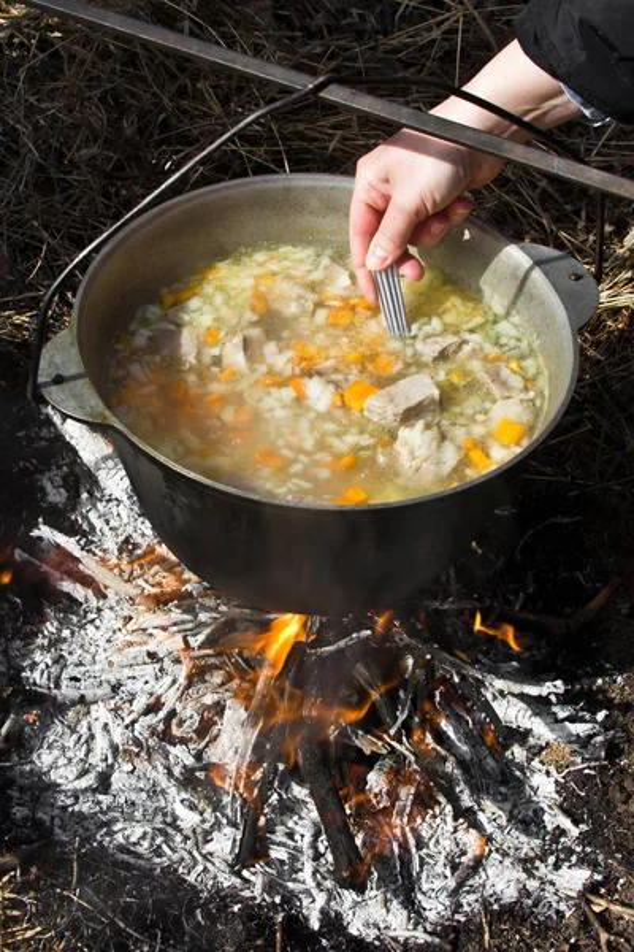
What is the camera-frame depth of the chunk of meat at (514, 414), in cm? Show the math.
Opposite edges: (488, 413), (535, 413)
Actual size across the line of sight ≈ 12.7 cm
Size in pixels = 535 − 488 = 47 px
Focal length ≈ 910 px
Depth = focal length × actual size ÷ size in pixels = 910 × 12.7 ÷ 47 = 245.9 cm
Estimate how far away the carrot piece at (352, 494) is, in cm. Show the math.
Opposite edges: (336, 500), (368, 498)
Actual size across the line of sight ≈ 7.9 cm
Size in pixels = √((368 − 336)² + (500 − 498)²) = 32 px
Depth = focal length × actual size ÷ size in pixels = 910 × 7.9 ÷ 32 = 224.7 cm
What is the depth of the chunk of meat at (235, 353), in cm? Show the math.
Opposite edges: (236, 334), (242, 373)
Actual size across the line of sight ≈ 11.0 cm
Size in pixels = √((242 − 236)² + (373 − 334)²) = 39 px
Depth = focal length × actual size ÷ size in pixels = 910 × 11.0 ÷ 39 = 256.7 cm
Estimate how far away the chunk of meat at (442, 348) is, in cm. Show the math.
Opposite edges: (417, 353), (463, 340)
Actual size across the line of sight ≈ 13.9 cm
Size in pixels = √((463 − 417)² + (353 − 340)²) = 48 px
Depth = focal length × actual size ÷ size in pixels = 910 × 13.9 ÷ 48 = 263.5 cm
